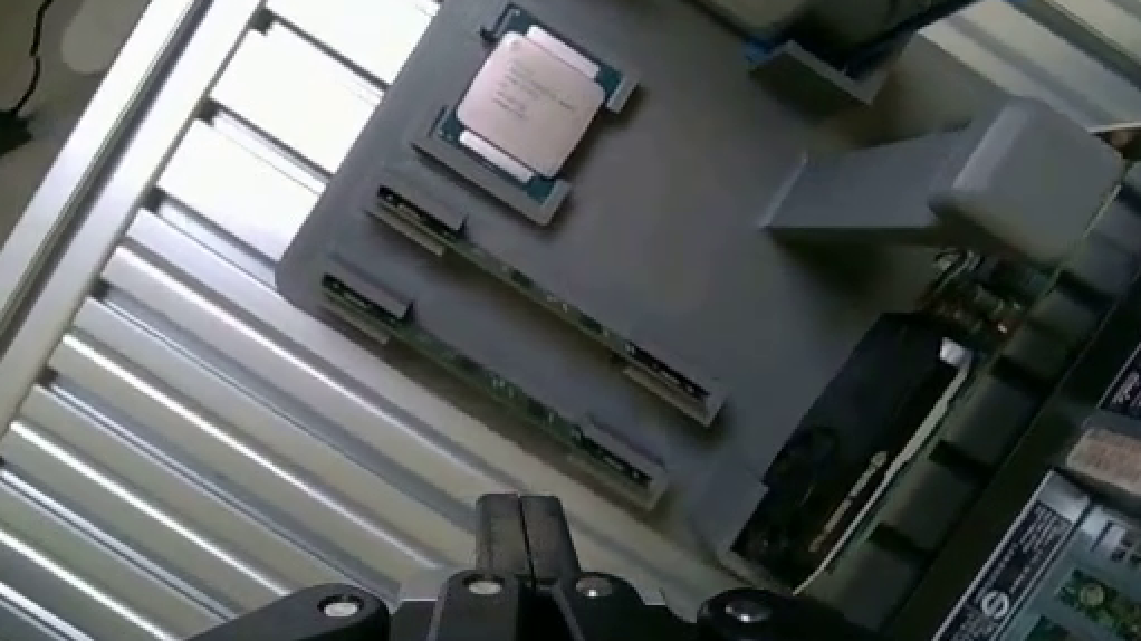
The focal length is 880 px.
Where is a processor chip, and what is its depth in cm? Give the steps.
Location: (528, 108)
Edges: (476, 76), (580, 141)
Size in pixels = √((580 - 476)² + (141 - 76)²) = 123 px
True size ≈ 4.3 cm
Depth = focal length × true size / size in pixels = 880 × 4.3 / 123 = 30.8 cm
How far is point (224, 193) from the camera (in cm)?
33.4
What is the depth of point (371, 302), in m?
0.309
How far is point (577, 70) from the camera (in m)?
0.309
